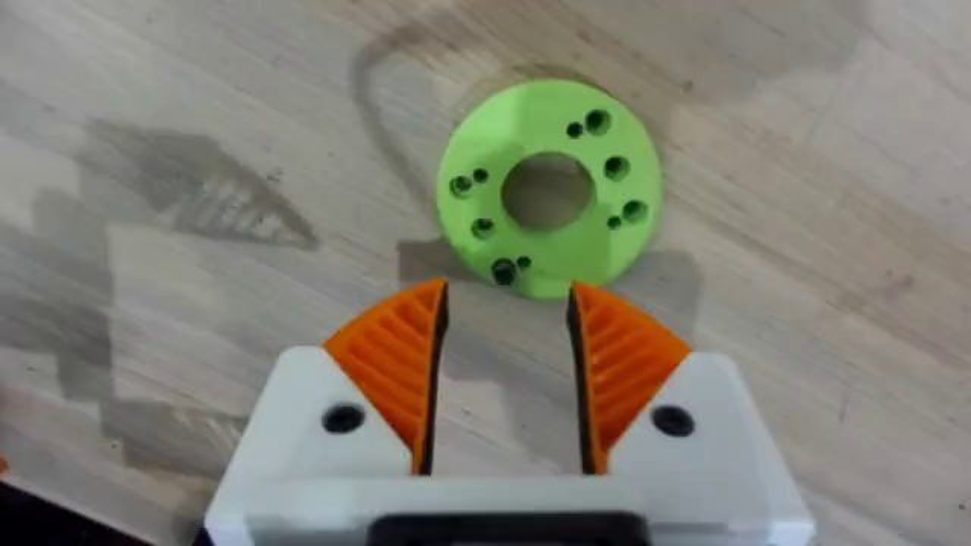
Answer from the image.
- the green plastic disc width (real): 0.089 metres
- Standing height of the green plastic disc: 0.020 metres
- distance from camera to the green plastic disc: 0.211 metres
